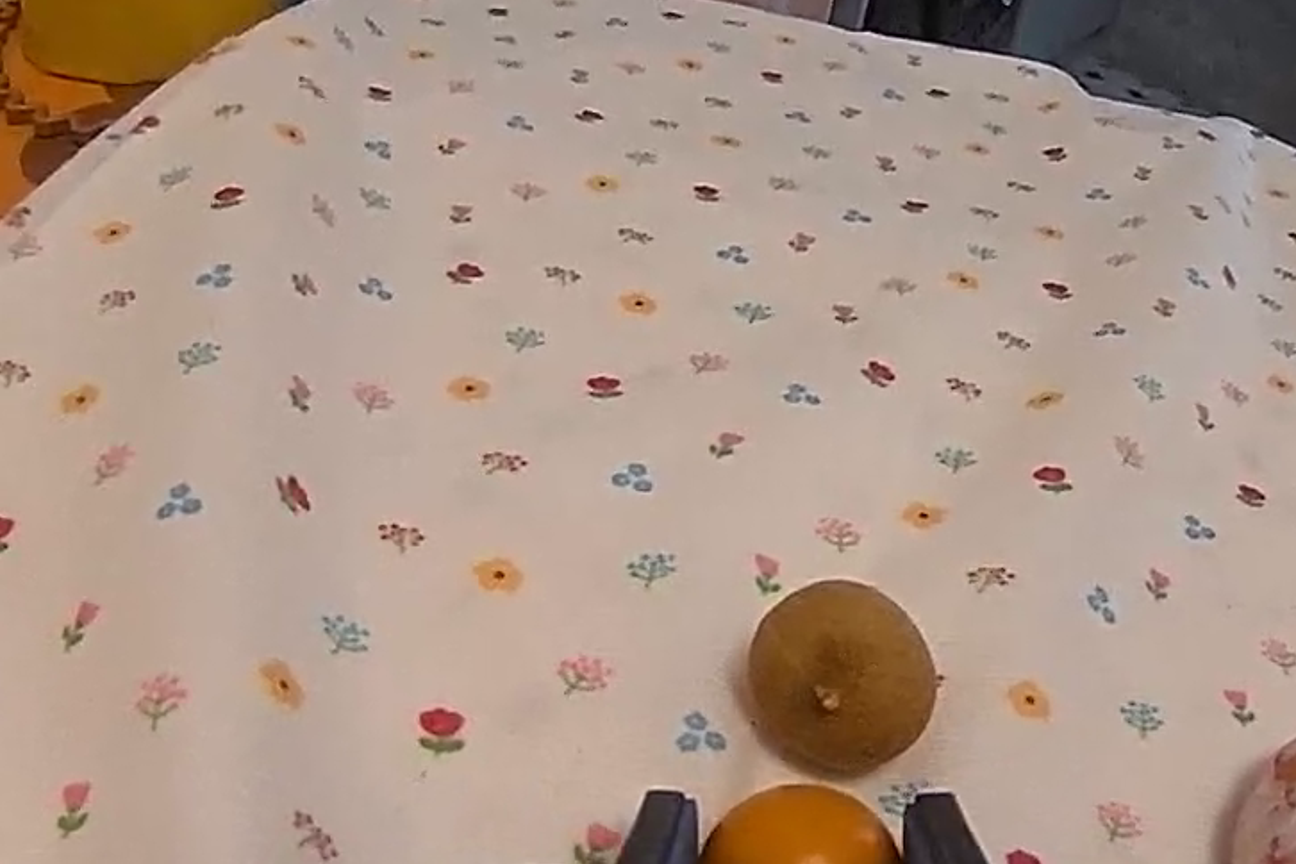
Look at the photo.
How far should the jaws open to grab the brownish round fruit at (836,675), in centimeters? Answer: I'd say 2.8 centimeters.
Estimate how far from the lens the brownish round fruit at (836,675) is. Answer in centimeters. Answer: Roughly 18.3 centimeters.
